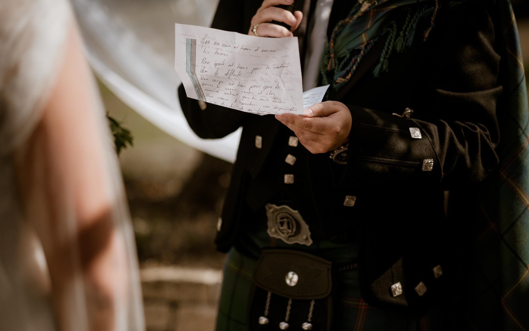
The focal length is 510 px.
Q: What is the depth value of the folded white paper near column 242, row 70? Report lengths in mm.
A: It's 746 millimetres away.
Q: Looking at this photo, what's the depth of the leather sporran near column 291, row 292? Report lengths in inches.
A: It's roughly 35.9 inches from the lens.
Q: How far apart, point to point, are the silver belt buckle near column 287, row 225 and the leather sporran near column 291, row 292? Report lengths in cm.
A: Close to 11.9 centimetres.
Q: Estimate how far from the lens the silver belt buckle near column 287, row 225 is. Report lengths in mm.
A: Estimated at 927 millimetres.
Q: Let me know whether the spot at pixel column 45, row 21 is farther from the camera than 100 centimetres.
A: nope
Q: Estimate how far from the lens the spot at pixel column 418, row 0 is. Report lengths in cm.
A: 83.9 centimetres from the camera.
